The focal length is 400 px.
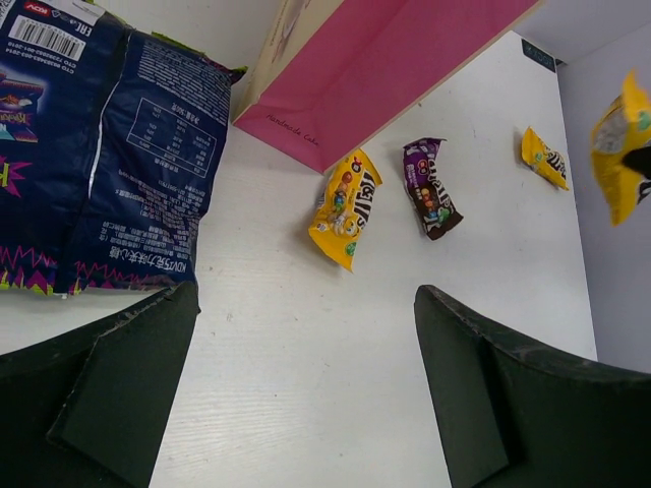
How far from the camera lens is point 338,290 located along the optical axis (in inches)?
16.28

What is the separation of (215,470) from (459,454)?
280mm

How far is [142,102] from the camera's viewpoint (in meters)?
0.277

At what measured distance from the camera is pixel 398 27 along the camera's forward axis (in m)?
0.252

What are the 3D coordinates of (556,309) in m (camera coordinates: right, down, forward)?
(0.379, 0.098, 0.627)

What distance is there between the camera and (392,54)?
26.9cm

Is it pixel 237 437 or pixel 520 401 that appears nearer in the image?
pixel 520 401

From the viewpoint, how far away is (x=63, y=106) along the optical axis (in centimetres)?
24.5

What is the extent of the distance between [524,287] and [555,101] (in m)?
0.393

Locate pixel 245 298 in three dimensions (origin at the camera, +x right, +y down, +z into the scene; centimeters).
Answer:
(-6.5, 4.5, 36.0)

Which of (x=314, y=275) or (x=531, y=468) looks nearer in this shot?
(x=531, y=468)

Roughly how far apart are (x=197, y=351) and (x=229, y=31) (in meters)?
0.308

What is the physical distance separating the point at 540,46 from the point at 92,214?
82.7 centimetres

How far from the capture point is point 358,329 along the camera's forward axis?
419mm

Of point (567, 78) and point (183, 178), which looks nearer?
point (183, 178)

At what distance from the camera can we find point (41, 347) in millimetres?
87

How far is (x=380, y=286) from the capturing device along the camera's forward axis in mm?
445

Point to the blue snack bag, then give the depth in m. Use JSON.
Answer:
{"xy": [103, 153], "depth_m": 0.255}
